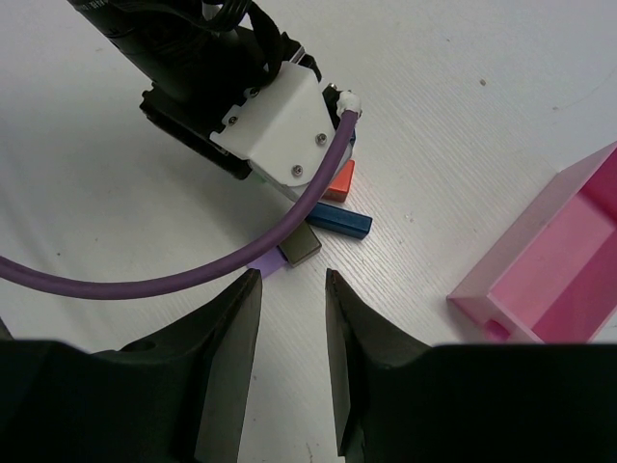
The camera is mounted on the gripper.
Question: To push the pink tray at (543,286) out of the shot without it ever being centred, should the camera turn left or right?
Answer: Left

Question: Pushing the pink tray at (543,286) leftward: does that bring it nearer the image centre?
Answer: Yes

